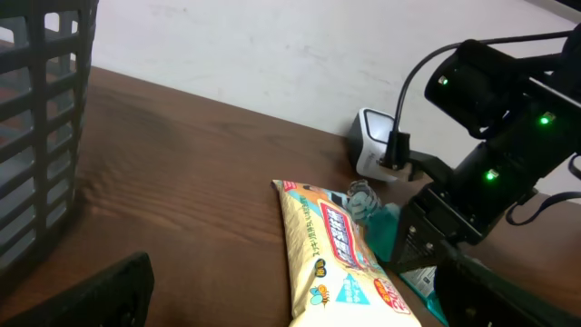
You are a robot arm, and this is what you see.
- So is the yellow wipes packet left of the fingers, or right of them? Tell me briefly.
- Right, no doubt.
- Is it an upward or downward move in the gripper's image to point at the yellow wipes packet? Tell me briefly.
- Looks like down.
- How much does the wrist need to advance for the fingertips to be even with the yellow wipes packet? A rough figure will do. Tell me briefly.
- 11 centimetres from the fingertips.
